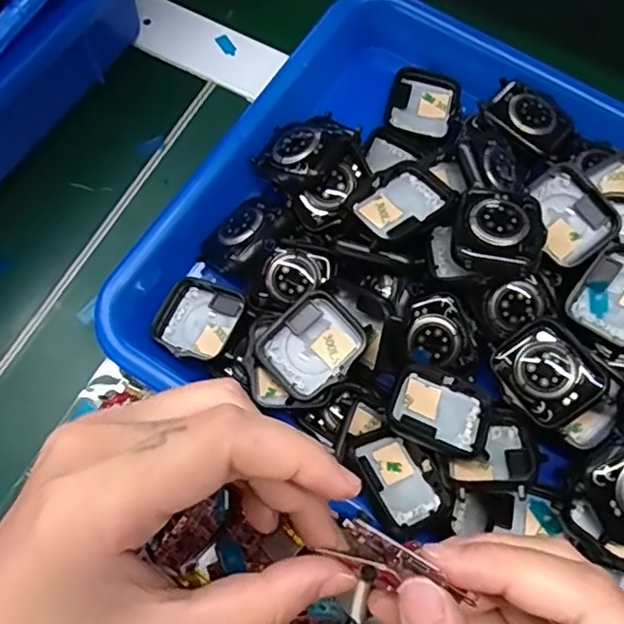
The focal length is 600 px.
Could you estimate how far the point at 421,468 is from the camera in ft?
0.825

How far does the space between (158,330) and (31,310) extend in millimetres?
76

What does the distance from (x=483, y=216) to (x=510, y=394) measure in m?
0.076

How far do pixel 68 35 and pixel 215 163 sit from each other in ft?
0.315

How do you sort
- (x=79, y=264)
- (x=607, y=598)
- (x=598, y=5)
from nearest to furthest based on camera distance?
(x=607, y=598), (x=79, y=264), (x=598, y=5)

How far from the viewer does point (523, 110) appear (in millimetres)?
297

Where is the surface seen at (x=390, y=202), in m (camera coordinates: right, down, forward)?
(0.036, -0.051, 0.277)

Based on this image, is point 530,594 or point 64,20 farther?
point 64,20

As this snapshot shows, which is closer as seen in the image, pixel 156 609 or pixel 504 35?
pixel 156 609

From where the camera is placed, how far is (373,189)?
27.7 centimetres

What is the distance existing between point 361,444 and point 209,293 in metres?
0.101

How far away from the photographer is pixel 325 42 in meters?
0.311

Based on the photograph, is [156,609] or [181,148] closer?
[156,609]

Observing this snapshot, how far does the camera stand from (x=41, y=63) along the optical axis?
283 millimetres

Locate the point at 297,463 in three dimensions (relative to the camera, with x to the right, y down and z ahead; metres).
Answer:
(-0.004, 0.038, 0.151)

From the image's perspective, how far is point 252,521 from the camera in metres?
0.182

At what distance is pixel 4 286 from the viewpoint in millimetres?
305

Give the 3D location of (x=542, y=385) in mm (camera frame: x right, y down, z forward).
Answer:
(96, 30, 247)

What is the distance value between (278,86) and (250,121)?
1.02 inches

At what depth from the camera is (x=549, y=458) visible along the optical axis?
0.251m

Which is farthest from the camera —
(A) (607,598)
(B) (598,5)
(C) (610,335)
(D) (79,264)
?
(B) (598,5)

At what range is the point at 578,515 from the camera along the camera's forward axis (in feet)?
0.777

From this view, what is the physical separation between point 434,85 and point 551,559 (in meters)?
0.256
